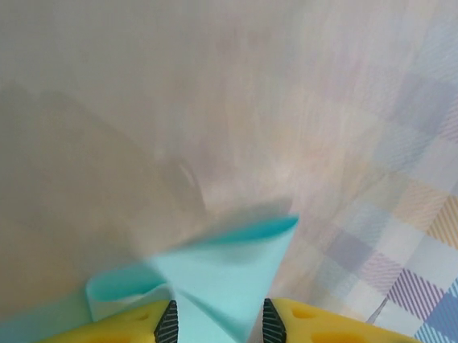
Relative move from jaws to the turquoise paper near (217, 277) (inches)? -> 0.0 inches left / 0.1 inches up / 0.5 inches forward.
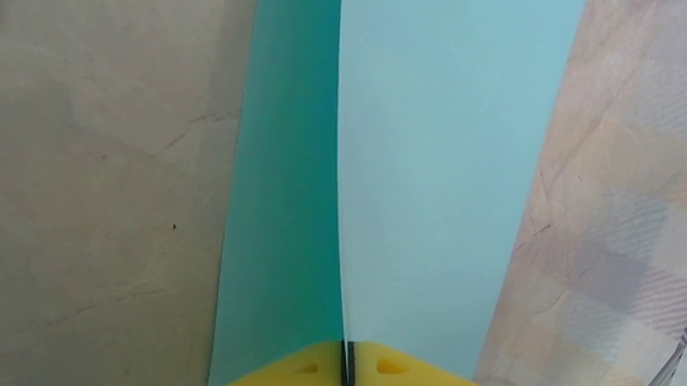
Relative move from jaws to the paper near (459, 14) (inches)? -> 0.9 inches right / 2.4 inches up / 1.5 inches forward.
